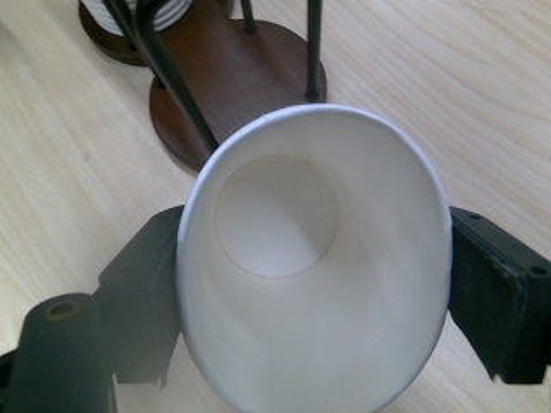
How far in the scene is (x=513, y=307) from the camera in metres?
0.066

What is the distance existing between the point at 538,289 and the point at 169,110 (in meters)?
0.205

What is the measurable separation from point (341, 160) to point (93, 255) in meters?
0.162

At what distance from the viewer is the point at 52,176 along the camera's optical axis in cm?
22.8

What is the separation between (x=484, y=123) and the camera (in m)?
0.213

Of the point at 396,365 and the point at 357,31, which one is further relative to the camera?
the point at 357,31

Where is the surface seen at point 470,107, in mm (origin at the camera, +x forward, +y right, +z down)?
(216, 115, -58)

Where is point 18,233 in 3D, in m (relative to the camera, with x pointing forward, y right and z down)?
(0.219, -0.150, 0.016)

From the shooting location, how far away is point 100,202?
0.220 m

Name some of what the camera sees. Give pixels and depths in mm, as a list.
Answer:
- cup (314, 258): 151 mm

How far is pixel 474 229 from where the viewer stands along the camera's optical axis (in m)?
0.081

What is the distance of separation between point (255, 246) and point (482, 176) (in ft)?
0.451

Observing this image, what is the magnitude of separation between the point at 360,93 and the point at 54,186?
0.634 feet

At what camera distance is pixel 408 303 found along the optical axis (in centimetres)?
9.4

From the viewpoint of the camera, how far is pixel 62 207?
0.221 m

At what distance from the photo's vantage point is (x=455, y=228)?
0.279 ft

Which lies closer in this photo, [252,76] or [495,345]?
[495,345]

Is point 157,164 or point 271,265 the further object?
point 157,164
